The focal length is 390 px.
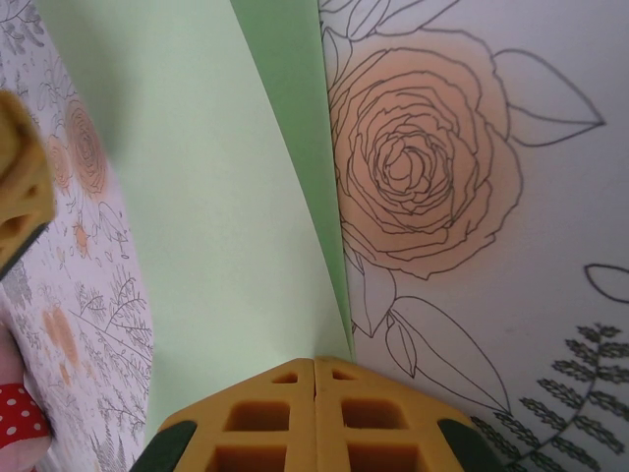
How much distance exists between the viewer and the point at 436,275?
0.215 ft

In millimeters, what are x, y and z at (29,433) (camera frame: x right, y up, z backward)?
(-297, -206, -400)

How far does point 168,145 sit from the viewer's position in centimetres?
10.9

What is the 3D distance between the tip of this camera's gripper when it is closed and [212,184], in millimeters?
55

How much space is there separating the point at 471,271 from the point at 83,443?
1.270 ft

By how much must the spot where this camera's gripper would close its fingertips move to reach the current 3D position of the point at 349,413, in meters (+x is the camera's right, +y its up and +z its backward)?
(0.006, 0.001, 0.021)

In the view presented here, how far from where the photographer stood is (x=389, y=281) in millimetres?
72

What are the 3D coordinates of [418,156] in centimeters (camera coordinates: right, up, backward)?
(1.6, 1.3, -6.2)

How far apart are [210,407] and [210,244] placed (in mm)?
50

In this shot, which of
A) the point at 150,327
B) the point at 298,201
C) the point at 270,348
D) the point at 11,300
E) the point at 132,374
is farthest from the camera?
the point at 11,300

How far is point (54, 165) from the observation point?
186mm

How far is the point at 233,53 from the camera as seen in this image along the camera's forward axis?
0.271 feet

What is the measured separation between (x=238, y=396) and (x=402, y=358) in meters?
0.03

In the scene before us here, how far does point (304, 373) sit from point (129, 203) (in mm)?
95

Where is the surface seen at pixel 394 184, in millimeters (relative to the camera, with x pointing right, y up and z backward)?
(14, 9, -66)

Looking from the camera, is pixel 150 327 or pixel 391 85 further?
pixel 150 327

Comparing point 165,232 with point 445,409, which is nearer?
point 445,409

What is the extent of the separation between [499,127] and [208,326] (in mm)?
100

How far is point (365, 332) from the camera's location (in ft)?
0.26

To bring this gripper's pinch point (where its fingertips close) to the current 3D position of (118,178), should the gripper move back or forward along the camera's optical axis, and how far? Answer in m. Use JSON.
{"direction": "forward", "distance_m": 0.046}

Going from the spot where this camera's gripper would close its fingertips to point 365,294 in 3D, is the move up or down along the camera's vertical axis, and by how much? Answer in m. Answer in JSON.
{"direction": "up", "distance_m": 0.022}

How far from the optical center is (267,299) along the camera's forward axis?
0.318 feet

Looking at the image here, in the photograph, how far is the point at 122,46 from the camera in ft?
0.37

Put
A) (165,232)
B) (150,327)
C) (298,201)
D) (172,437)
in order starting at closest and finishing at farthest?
1. (172,437)
2. (298,201)
3. (165,232)
4. (150,327)

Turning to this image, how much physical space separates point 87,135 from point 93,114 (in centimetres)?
1.5

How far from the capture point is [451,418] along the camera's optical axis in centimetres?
6.4

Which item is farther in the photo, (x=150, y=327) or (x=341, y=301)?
(x=150, y=327)
